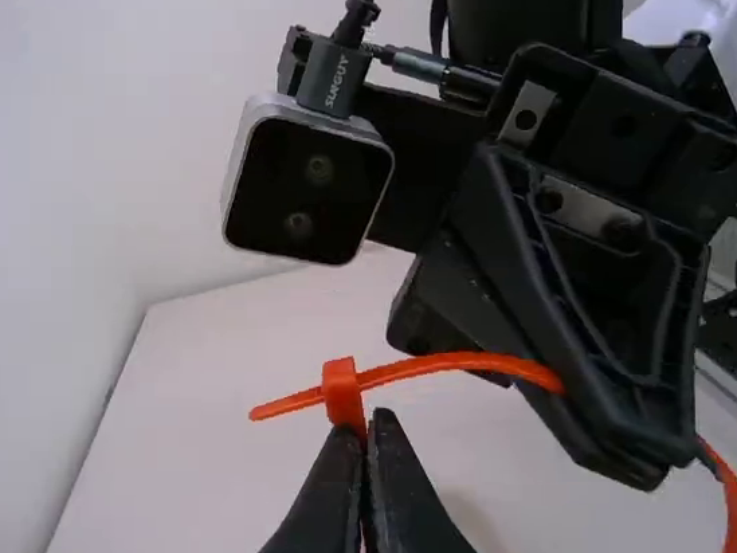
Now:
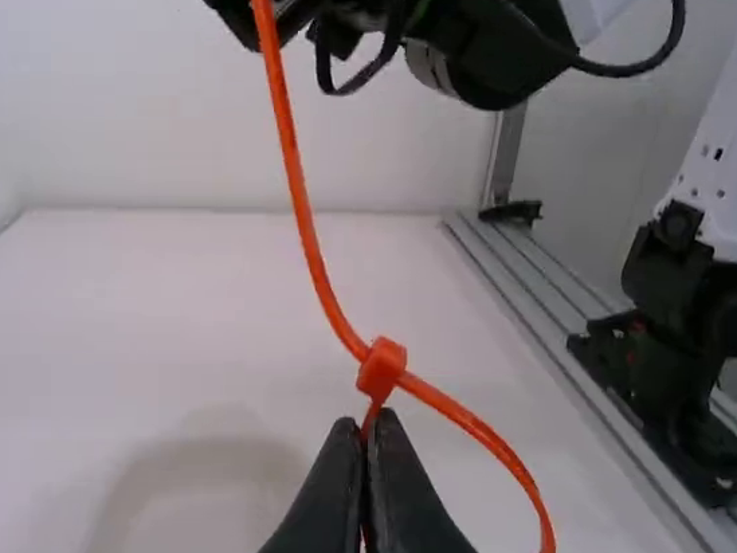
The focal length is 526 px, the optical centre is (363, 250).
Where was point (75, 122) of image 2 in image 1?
[168, 224]
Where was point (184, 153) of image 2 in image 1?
hidden
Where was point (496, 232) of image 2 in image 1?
hidden
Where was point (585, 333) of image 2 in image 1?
[702, 320]
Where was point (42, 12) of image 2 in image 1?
[120, 140]
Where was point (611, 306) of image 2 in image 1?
[715, 281]
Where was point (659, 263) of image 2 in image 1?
out of view
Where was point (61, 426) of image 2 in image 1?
[258, 513]
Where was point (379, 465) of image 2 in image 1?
on the gripper
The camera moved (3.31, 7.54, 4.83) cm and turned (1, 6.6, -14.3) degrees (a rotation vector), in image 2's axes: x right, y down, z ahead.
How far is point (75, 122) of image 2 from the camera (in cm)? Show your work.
Same point in image 1: (168, 224)
Lens distortion: small
With the camera's turn undone = (168, 224) rotated by (-1, -6.6, 14.3) degrees = (109, 175)
Parallax in y = 175 − 122 = 53 px
Pixels from centre = 175 − 250 = -75 px
Depth = (focal length × move down − pixels from centre × move ahead) / parallax = (526 × 7.54 − (-75) × 4.83) / 53 = (3966.04 − (-362.25)) / 53 = 4328.29 / 53 = 81.7 cm
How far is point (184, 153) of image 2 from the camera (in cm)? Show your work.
Same point in image 1: hidden, so can't triangulate
Estimated depth ≈ 86.3 cm
